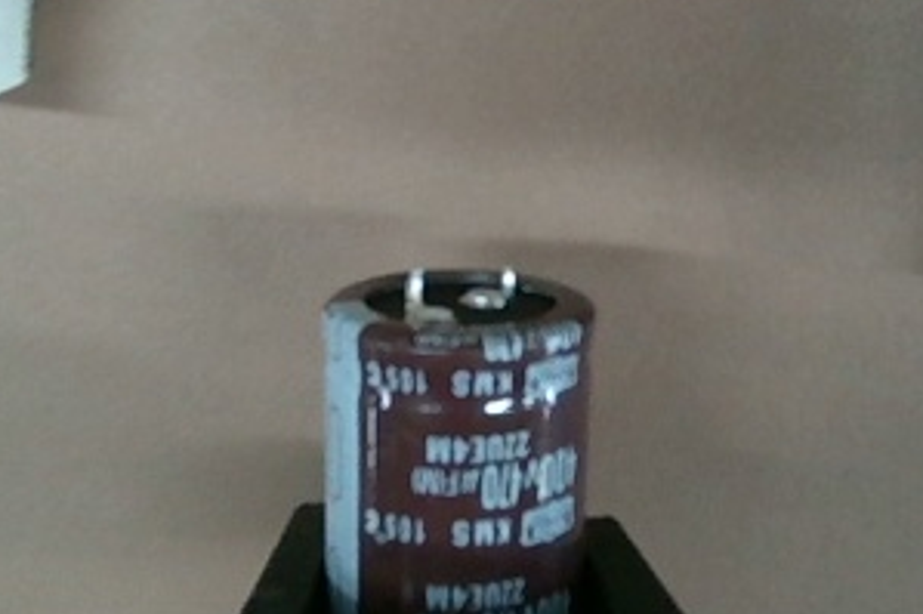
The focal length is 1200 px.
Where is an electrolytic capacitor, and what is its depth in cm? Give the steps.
Position in the image: (458, 492)
Endpoints: (326, 504), (585, 507)
Size in pixels = sqrt((585 - 326)^2 + (507 - 504)^2) = 259 px
Physical size ≈ 2.8 cm
Depth = focal length * physical size / size in pixels = 1200 * 2.8 / 259 = 13.0 cm
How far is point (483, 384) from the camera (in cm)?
12.2
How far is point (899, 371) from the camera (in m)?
0.180
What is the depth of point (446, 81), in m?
0.169
